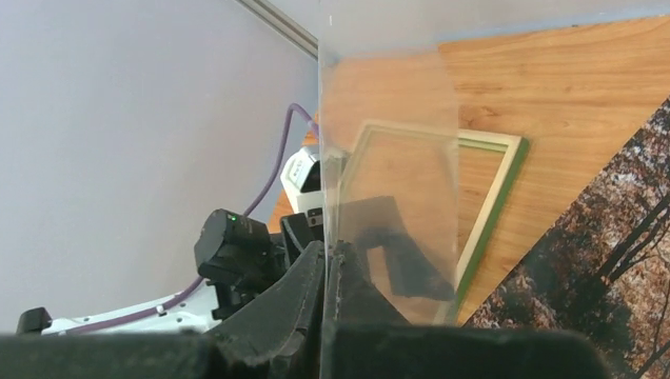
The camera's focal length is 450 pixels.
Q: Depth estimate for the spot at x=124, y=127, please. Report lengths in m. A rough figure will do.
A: 0.85 m
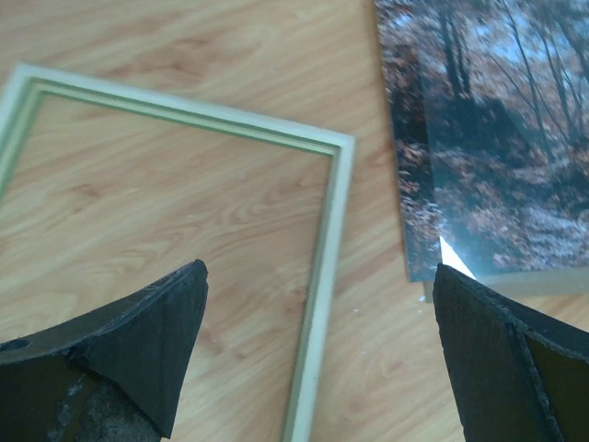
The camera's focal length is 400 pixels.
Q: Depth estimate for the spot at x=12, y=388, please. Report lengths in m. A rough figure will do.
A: 0.06 m
